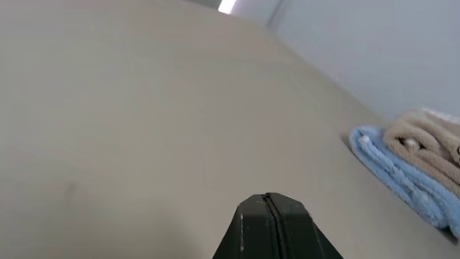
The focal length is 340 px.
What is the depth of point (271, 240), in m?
0.069
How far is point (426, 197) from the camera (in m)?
0.339
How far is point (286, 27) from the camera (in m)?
0.873
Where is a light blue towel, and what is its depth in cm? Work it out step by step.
Position in the image: (438, 205)
Edge pixels: (402, 199), (425, 174)
Size in pixels = sqrt((425 - 402)^2 + (199 - 174)^2) = 34 px
Physical size ≈ 3.4 cm
Distance = focal length * physical size / size in pixels = 340 * 3.4 / 34 = 34.0 cm
